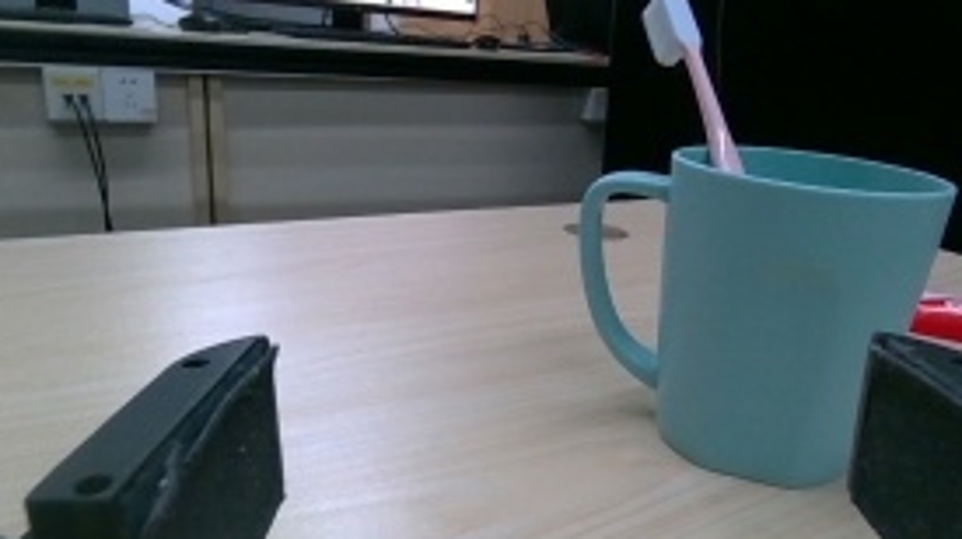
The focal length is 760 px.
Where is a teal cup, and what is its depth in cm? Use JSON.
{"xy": [806, 236], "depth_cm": 21.4}
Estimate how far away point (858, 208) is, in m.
0.209
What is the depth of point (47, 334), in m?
0.324
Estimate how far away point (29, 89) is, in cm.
119.6
